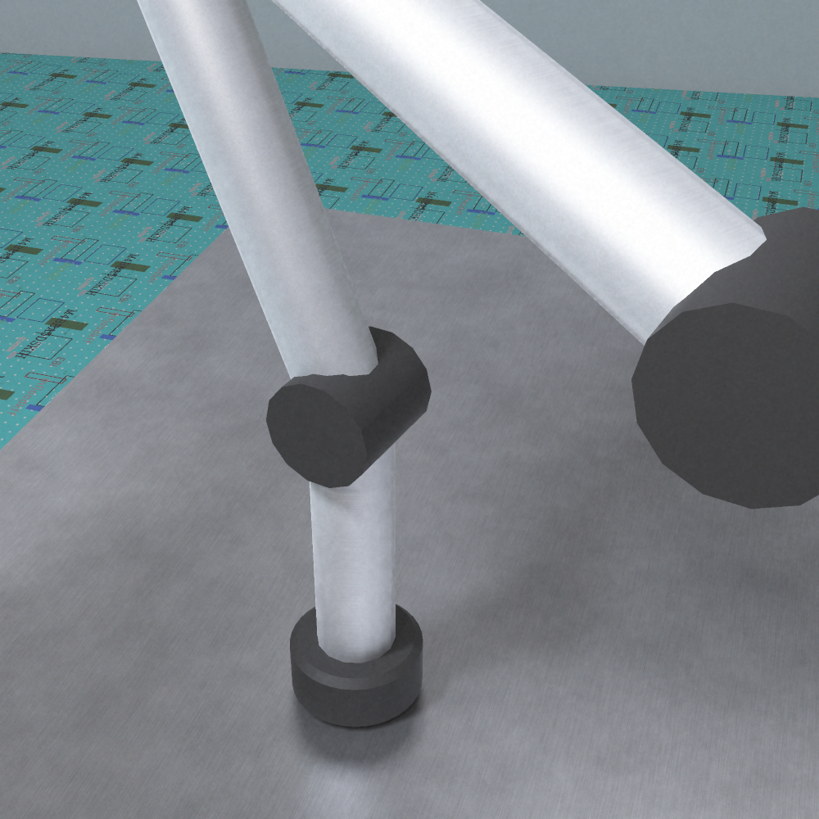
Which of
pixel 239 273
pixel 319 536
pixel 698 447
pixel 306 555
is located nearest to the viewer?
pixel 698 447

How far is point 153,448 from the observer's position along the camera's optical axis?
0.851 metres

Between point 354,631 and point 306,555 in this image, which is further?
point 306,555

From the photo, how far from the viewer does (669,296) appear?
30.0 centimetres

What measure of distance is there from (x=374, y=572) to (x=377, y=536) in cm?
2.2

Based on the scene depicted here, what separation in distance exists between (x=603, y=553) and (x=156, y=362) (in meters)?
0.384

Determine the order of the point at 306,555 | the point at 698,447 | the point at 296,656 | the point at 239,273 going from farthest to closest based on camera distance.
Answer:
the point at 239,273 > the point at 306,555 > the point at 296,656 > the point at 698,447

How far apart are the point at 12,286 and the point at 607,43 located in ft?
6.417

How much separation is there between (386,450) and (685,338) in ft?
0.958

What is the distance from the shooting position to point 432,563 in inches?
29.62

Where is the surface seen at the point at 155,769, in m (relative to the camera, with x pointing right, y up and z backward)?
(-0.128, -0.181, -0.621)

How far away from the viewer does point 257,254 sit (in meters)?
0.526

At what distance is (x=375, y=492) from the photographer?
578mm

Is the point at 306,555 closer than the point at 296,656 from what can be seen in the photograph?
No

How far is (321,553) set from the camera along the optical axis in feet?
1.978

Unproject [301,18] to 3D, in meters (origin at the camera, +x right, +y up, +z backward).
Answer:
(-0.034, 0.122, -0.386)

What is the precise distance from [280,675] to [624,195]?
0.434 metres

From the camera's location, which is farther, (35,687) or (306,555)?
(306,555)

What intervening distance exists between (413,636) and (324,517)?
102 millimetres

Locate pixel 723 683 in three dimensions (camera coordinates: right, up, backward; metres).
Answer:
(0.170, -0.149, -0.671)

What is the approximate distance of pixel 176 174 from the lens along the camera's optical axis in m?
3.192

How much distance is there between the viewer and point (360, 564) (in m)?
0.598

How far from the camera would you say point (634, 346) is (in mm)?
969
